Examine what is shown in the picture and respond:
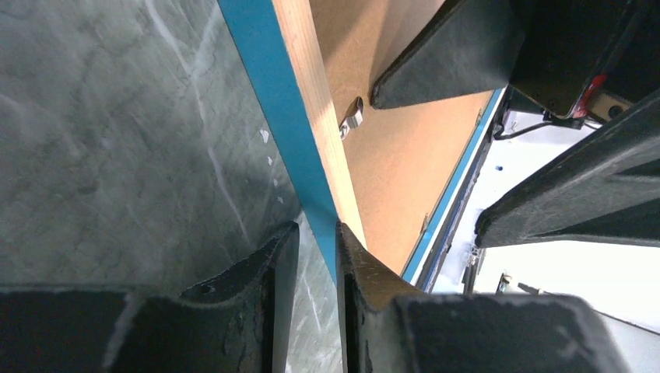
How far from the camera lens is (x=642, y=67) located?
0.435 feet

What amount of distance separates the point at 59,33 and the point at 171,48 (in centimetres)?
2.4

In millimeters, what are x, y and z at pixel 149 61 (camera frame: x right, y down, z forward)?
(-44, -31, 81)

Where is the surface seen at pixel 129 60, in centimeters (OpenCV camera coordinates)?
(-4.7, -3.0, 7.8)

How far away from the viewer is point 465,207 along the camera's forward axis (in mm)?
562

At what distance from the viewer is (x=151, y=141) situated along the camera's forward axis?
0.287 feet

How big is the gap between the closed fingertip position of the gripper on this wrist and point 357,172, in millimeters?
40

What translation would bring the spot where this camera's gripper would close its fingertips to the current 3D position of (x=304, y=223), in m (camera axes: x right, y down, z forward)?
(-0.006, -0.001, 0.012)

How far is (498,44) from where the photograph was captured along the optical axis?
0.157 m

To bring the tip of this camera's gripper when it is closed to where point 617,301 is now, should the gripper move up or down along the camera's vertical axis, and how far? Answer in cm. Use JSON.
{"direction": "down", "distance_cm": 68.2}

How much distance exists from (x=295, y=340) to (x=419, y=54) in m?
0.160

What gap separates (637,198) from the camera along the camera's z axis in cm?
9.8

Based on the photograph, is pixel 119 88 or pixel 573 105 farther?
pixel 573 105

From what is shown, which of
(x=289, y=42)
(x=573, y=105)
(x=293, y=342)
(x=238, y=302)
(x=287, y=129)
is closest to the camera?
(x=238, y=302)

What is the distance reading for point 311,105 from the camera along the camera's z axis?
109mm

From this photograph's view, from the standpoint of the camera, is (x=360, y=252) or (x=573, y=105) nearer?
(x=360, y=252)

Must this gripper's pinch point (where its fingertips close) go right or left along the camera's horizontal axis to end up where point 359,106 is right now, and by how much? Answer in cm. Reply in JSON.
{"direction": "right", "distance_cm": 1.9}

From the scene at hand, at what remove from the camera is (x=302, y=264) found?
0.558ft

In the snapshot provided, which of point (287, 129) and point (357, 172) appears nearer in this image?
point (287, 129)

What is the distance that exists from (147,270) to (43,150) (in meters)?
0.043

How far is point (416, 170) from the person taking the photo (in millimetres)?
254

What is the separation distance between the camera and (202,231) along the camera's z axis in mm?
110

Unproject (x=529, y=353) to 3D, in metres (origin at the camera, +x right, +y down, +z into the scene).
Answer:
(0.018, 0.015, 0.030)

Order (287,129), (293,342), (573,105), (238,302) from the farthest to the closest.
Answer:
(293,342)
(573,105)
(287,129)
(238,302)

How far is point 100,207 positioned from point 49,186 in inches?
0.47

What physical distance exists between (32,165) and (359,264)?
7.9 cm

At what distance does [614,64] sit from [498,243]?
0.107 metres
